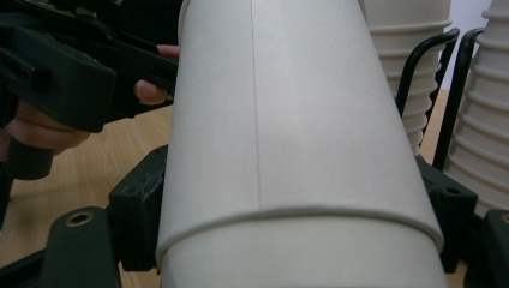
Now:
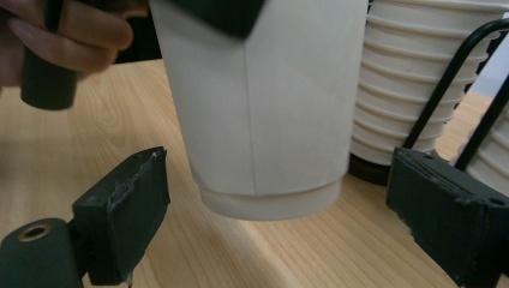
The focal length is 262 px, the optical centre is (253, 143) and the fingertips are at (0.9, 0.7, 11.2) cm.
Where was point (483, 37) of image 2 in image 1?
[423, 53]
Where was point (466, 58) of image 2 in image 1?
[413, 72]
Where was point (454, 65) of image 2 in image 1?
[404, 80]
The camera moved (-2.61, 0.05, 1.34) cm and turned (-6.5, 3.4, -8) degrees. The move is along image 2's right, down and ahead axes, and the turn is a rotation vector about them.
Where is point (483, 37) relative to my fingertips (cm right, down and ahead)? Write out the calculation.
Same point in image 1: (423, 53)
Lens distortion: small
Corrected for the turn = (423, 53) rotated by (6.5, -3.4, 8) degrees = (421, 47)
Shift in x = 421 - 483 = -62 px
Pixels from centre = 421 - 253 = 168 px
Depth = (focal length * move right - pixels from centre * move ahead) / shift = (262 * (-2.61) - 168 * 1.34) / (-62) = (-683.82 - 225.12) / (-62) = -908.94 / (-62) = 14.7 cm
Right of the camera = (x - centre x) * depth / focal length = (483 - 253) * 14.7 / 262 = 12.9 cm
Down from the camera = (y - centre y) * depth / focal length = (37 - 143) * 14.7 / 262 = -5.9 cm
Offset = (right, down, depth) - fingertips = (12.9, -5.9, 14.7) - (0.9, 0.7, 11.2) = (12.0, -6.6, 3.5) cm
Is that point where the fingertips would close? no
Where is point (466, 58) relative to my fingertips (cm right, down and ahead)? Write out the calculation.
Same point in image 1: (413, 72)
Lens distortion: small
Corrected for the turn = (413, 72) rotated by (6.5, -3.4, 8) degrees = (407, 64)
Shift in x = 407 - 466 = -59 px
Pixels from centre = 407 - 253 = 154 px
Depth = (focal length * move right - pixels from centre * move ahead) / shift = (262 * (-2.61) - 154 * 1.34) / (-59) = (-683.82 - 206.36) / (-59) = -890.18 / (-59) = 15.1 cm
Right of the camera ~ 12.4 cm
Down from the camera ~ -5.0 cm
Offset = (right, down, depth) - fingertips = (12.4, -5.0, 15.1) - (0.9, 0.7, 11.2) = (11.5, -5.7, 3.9) cm
Is that point where the fingertips would close? no
